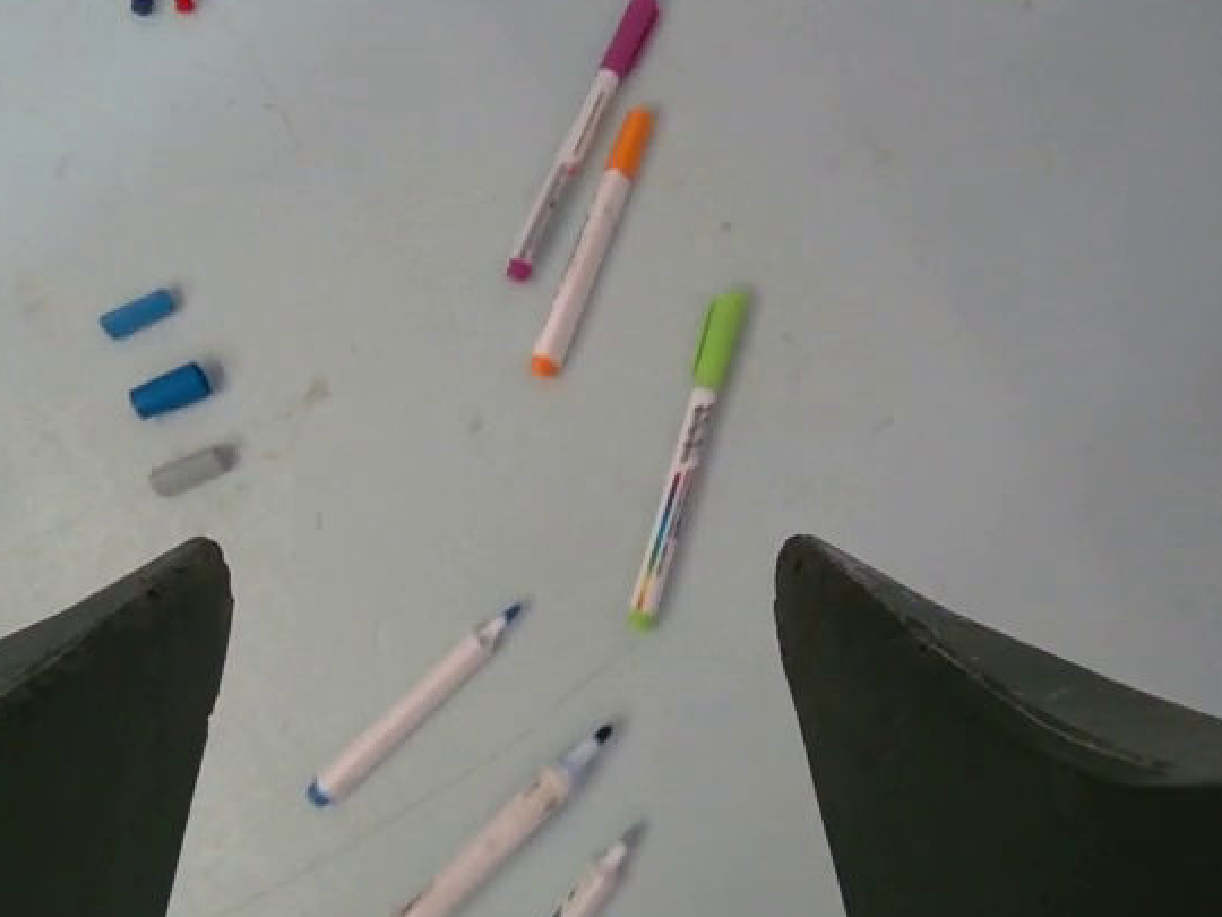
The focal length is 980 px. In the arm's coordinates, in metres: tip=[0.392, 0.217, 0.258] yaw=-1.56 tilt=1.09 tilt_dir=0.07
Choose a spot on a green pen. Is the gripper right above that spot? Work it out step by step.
Green pen: at (677, 474)
Spot straight below the gripper: (580, 606)
Offset right in the picture: about 0.041 m
Offset up in the picture: about 0.051 m
Picture right, in the arm's axes = (cos(yaw), sin(yaw)) = (cos(-1.56), sin(-1.56)) = (0.011, -1.000)
Picture up, in the arm's axes = (-sin(yaw), cos(yaw)) = (1.000, 0.011)
Move = offset right * picture right + offset up * picture up = 0.041 * (0.011, -1.000) + 0.051 * (1.000, 0.011) = (0.051, -0.040) m
New position = tip + move = (0.392, 0.217) + (0.051, -0.040) = (0.443, 0.177) m
Distance to move = sqrt(0.051^2 + (-0.040)^2) = 0.065 m
Lined up (within 0.02 m)? 0.065 >= 0.02, so no
